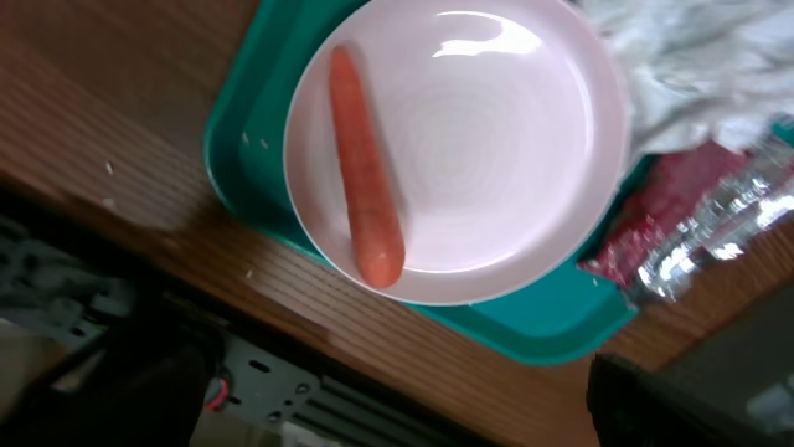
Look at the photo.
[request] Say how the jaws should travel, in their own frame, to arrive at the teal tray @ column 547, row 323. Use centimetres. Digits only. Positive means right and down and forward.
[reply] 11.3, 12.8, 16.9
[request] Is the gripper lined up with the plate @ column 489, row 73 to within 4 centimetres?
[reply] No
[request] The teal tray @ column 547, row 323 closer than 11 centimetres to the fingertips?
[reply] No
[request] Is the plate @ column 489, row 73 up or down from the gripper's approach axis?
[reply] up
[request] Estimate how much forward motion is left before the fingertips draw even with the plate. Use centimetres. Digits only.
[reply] 15.6
